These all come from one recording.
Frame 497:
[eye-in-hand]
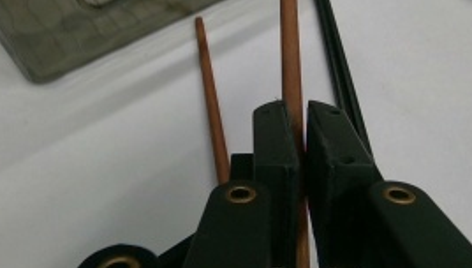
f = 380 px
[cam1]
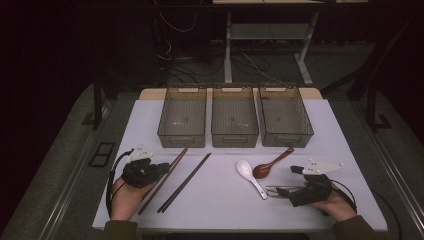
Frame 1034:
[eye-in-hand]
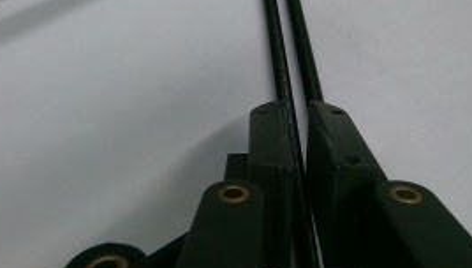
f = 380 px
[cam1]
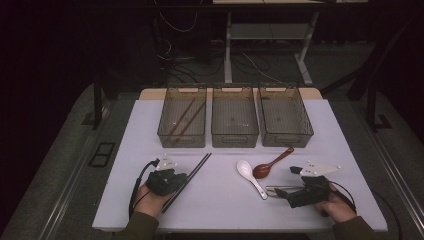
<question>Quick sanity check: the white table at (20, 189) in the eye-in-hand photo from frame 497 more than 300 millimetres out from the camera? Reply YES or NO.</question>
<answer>NO</answer>
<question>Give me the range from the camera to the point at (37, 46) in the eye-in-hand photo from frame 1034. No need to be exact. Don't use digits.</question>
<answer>one hundred twenty-eight millimetres</answer>
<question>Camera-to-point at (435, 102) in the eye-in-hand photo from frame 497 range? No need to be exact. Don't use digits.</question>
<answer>one hundred ninety-nine millimetres</answer>
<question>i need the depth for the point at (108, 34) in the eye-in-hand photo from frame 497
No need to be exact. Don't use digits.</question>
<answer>one hundred eighty-six millimetres</answer>
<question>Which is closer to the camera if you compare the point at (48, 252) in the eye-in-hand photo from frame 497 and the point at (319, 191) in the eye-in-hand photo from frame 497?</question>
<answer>the point at (319, 191) in the eye-in-hand photo from frame 497</answer>
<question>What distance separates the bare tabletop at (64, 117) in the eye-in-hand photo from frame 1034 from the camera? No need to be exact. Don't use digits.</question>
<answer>one hundred nineteen millimetres</answer>
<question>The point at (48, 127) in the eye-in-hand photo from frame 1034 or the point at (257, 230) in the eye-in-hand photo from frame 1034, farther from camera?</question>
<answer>the point at (48, 127) in the eye-in-hand photo from frame 1034</answer>
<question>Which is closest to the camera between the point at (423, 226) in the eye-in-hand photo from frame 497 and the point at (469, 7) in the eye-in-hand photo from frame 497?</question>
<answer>the point at (423, 226) in the eye-in-hand photo from frame 497</answer>
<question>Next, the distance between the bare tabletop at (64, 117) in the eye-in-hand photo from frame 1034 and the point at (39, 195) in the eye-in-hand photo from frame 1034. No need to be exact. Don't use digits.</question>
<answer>twenty-four millimetres</answer>
